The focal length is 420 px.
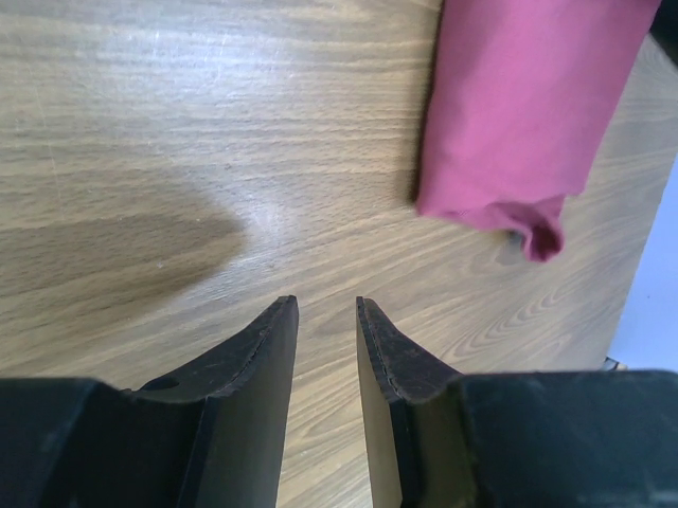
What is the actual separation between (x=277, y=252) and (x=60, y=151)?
8.4 cm

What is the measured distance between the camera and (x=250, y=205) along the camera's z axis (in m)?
0.162

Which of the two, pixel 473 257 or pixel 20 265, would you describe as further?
pixel 473 257

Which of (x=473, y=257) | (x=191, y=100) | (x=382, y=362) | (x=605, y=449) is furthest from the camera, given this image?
(x=473, y=257)

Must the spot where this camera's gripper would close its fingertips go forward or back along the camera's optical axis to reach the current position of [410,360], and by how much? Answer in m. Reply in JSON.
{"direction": "back", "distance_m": 0.064}

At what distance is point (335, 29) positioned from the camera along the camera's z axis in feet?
0.524

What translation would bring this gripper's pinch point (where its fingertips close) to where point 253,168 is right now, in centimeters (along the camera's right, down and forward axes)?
(-2.8, -5.1, 0.8)

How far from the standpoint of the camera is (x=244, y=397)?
0.233 ft

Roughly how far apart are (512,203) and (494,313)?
108mm

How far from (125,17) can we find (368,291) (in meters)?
0.156

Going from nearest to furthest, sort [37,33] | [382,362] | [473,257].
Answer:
[382,362], [37,33], [473,257]

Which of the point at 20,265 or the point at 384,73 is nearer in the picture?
the point at 20,265

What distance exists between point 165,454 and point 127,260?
108 mm

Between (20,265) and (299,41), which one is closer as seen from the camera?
(20,265)

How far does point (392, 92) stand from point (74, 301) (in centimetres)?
15.2

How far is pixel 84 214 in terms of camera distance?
0.417 ft

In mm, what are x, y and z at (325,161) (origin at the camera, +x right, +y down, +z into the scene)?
(-7, -42, 178)

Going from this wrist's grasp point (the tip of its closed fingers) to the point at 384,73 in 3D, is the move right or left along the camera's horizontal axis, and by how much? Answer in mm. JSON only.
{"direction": "right", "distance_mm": 24}

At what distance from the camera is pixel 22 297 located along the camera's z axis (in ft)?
0.408

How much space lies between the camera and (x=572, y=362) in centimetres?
50.7

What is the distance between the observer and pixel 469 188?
216mm

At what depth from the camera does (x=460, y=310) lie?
0.291 meters

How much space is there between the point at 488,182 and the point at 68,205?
0.627ft

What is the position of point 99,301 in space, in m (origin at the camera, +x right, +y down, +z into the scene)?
(-0.082, 0.014, 0.138)

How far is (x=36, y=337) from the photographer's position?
0.130m

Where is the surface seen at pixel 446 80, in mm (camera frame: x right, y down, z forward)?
(48, -83, 190)

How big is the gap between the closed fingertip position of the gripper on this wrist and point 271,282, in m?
0.041
